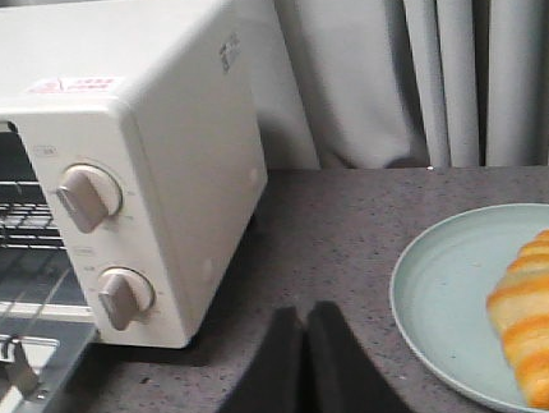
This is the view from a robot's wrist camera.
Q1. What depth does the camera see pixel (78, 124) at?
A1. Approximately 13.1 in.

Q2. If I'm looking through this camera, how far away is pixel (206, 359)?
A2. It's roughly 17.5 in from the lens.

Q3. Compared with pixel (90, 134), is pixel (289, 146) closer to the camera?
A3. no

Q4. Does the camera see pixel (460, 50) from a shorter distance than pixel (77, 170)?
A4. no

Q5. Report the depth value at pixel (124, 278).
A5. Roughly 15.2 in from the viewpoint.

Q6. how far away is pixel (90, 134) from pixel (289, 146)
A6. Just about 12.5 in.

Q7. How far from pixel (77, 170) is pixel (460, 50)?
A7. Just about 13.5 in.

